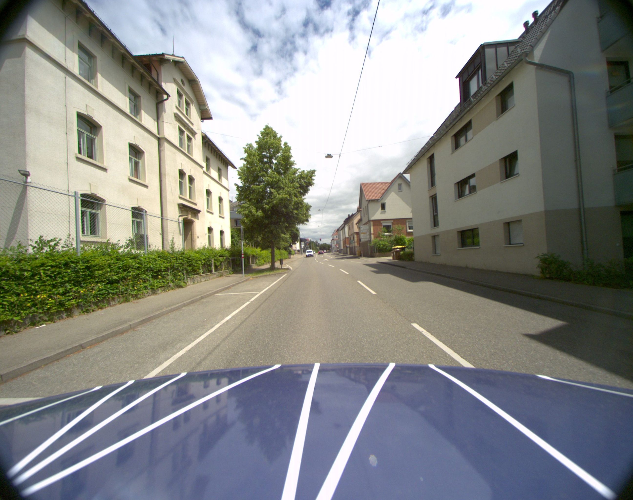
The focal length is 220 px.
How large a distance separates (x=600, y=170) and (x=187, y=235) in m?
23.6

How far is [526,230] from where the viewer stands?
8.73 m

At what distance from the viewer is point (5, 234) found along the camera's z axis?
818 cm

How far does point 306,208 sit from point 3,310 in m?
15.7

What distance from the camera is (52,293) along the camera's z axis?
5.30 meters

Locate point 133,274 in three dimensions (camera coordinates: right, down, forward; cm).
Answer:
(-616, 74, 745)

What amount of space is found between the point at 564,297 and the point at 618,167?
690cm

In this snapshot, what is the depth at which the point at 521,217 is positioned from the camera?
892 cm

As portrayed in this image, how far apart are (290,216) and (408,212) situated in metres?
21.9

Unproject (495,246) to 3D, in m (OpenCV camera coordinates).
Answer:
(8.28, -0.27, 10.34)

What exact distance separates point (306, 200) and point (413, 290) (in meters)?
10.4

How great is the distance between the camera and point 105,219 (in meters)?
11.2

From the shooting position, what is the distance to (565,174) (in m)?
8.02

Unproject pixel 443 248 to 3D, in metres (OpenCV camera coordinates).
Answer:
(8.28, -0.24, 14.67)

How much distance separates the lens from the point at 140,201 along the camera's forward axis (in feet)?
44.1

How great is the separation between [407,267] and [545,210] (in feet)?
24.3

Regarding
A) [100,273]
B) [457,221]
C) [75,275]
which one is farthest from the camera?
[457,221]

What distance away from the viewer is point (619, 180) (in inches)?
310

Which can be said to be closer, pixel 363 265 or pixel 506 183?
pixel 506 183

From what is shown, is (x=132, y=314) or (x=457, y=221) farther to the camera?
(x=457, y=221)

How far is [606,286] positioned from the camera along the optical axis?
6.32 metres

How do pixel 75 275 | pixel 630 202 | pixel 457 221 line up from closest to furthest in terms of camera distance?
pixel 75 275
pixel 630 202
pixel 457 221

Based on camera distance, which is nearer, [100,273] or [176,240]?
[100,273]
